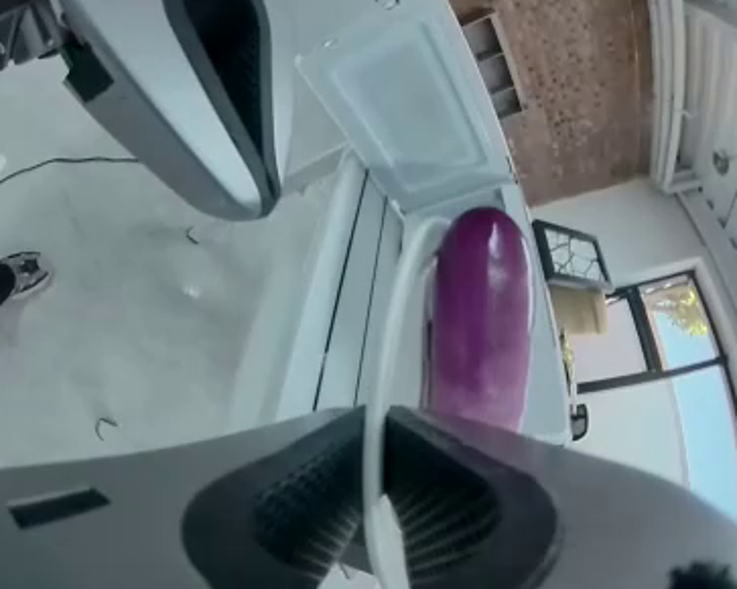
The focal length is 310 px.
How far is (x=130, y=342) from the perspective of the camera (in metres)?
0.799

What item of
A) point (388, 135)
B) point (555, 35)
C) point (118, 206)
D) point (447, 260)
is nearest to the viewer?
point (447, 260)

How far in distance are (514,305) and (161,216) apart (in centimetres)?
114.2

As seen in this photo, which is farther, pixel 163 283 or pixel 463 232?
pixel 163 283

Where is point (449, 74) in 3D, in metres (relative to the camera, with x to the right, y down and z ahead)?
(0.118, -0.322, 0.370)

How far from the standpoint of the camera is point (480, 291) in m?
0.127

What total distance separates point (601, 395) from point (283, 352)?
10.162 feet

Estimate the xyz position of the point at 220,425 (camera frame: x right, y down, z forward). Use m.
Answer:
(-0.512, 0.463, 0.993)

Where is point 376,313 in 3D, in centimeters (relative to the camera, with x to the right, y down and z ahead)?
(1.3, 3.2, 50.0)

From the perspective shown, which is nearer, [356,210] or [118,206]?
[356,210]

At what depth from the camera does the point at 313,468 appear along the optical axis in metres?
0.075

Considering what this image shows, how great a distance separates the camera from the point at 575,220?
9.711 ft

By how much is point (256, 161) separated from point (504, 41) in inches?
102.13

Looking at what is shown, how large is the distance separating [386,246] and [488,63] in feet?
7.590

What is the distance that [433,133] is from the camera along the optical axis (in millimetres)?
464

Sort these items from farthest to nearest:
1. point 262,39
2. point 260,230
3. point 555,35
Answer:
point 555,35 > point 260,230 > point 262,39

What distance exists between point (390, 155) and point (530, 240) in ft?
0.944

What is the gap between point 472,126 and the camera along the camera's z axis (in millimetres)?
436

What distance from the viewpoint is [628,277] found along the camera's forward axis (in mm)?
2413

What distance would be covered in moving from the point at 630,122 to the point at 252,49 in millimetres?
3563

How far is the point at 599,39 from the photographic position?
150.5 cm

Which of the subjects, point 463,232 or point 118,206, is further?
point 118,206

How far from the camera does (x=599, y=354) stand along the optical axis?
8.186 ft
